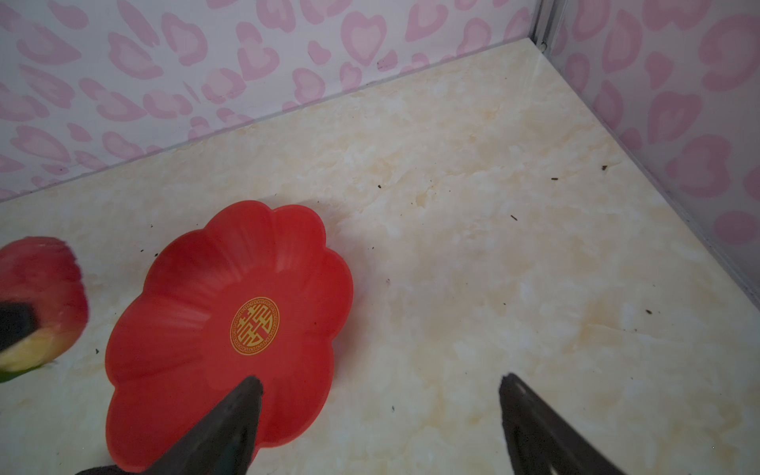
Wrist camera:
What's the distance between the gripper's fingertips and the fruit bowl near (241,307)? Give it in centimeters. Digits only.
27.1
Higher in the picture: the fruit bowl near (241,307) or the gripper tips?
the fruit bowl near (241,307)
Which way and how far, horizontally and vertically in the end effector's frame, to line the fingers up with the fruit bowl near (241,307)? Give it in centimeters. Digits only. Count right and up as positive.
(-15.7, -12.2)
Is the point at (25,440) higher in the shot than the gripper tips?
no
